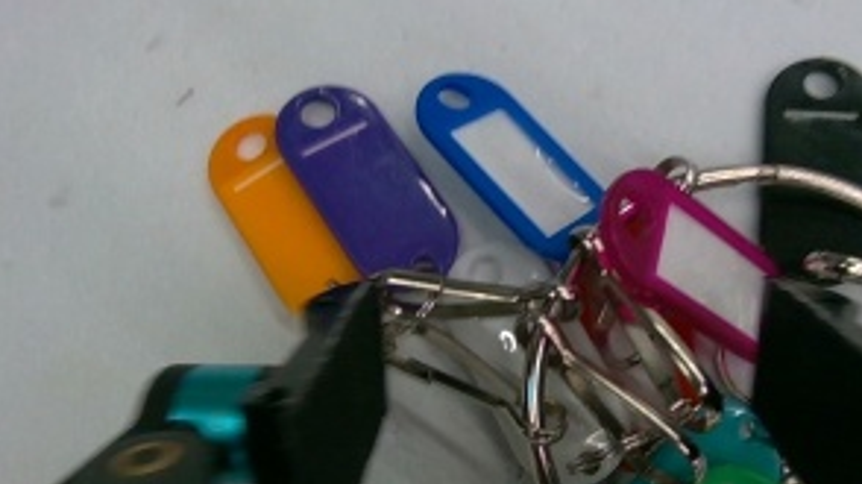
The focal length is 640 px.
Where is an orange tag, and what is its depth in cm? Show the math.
Pixel: (265, 227)
Edge pixels: (238, 233), (305, 196)
Span in the image = √((305 − 238)² + (233 − 196)²) = 77 px
Real span ≈ 1.5 cm
Distance from the camera = focal length × real span ÷ span in the image = 640 × 1.5 ÷ 77 = 12.5 cm
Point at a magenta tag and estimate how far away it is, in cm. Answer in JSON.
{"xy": [681, 259], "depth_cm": 10.6}
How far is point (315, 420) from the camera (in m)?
0.067
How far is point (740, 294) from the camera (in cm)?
11.4
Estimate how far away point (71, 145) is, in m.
0.130
